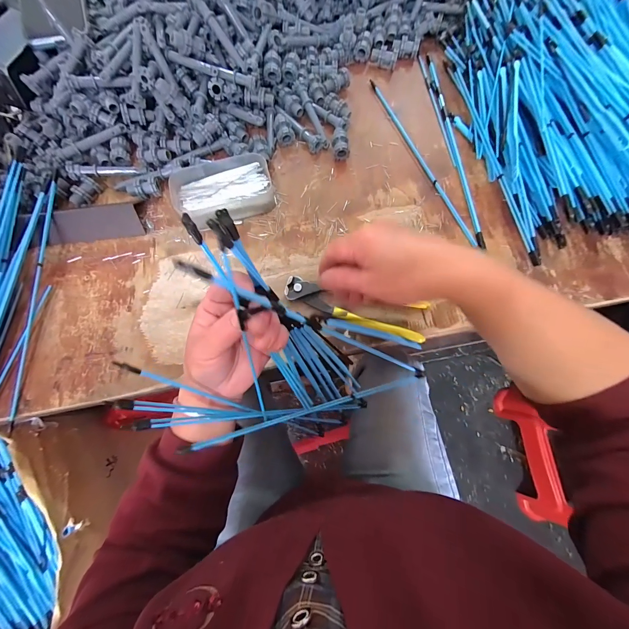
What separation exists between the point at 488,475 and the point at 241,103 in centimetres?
126.0

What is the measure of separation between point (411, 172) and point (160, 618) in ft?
1.591

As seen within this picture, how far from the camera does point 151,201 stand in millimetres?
381

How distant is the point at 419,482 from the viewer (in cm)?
40.6

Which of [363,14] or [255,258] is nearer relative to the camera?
[255,258]

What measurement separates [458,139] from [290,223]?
0.261 m

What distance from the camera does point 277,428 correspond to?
45.4cm

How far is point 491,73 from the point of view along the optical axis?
0.372 metres

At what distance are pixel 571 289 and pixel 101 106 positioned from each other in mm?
628

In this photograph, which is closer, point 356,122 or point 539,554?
point 539,554

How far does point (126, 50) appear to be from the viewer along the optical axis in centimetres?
36.5

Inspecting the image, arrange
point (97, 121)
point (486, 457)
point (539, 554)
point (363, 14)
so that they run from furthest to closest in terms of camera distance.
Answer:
point (486, 457), point (363, 14), point (97, 121), point (539, 554)

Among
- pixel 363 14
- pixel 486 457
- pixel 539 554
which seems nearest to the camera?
pixel 539 554

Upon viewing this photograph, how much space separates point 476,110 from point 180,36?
386mm

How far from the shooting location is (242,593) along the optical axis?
18.1 cm

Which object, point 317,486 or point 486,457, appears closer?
point 317,486

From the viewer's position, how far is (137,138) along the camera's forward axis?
384 millimetres

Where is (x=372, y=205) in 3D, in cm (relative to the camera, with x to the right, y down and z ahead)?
(7.5, -14.1, 37.5)

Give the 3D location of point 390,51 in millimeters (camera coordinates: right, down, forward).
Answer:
(113, -389, 427)

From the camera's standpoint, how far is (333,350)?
0.325 m

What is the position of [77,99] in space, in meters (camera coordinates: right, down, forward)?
(-0.296, -0.269, 0.360)

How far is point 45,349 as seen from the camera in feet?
1.101

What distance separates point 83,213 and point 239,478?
0.424 metres
